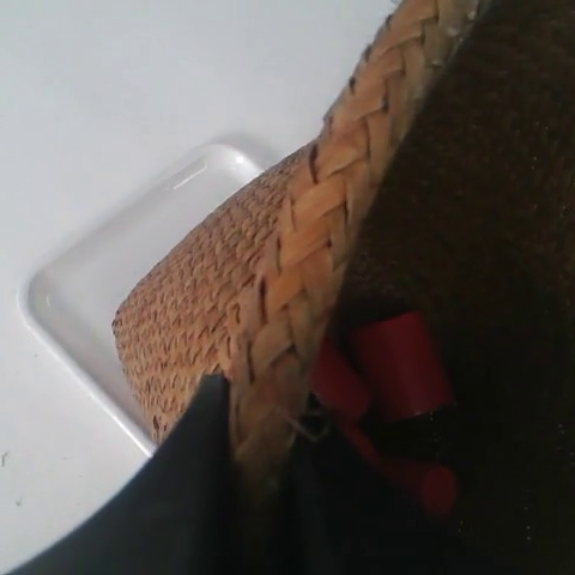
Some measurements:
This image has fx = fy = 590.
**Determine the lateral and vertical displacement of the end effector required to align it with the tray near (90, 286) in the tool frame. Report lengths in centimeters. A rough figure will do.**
9 cm to the left, 7 cm down

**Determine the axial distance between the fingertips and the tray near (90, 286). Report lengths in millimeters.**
234 mm

